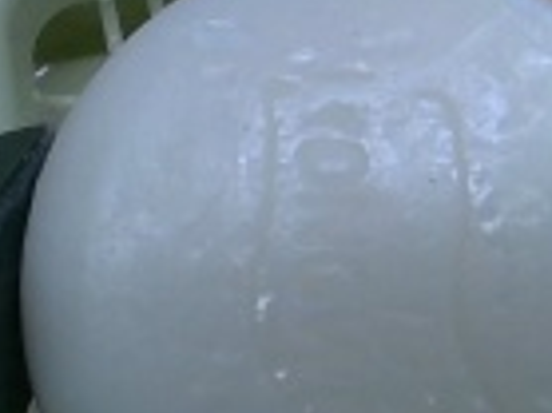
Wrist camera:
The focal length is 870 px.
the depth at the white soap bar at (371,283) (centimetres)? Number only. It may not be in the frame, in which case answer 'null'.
7.0
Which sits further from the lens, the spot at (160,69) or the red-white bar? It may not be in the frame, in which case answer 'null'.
null
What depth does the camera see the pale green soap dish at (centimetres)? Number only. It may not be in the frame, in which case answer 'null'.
14.3
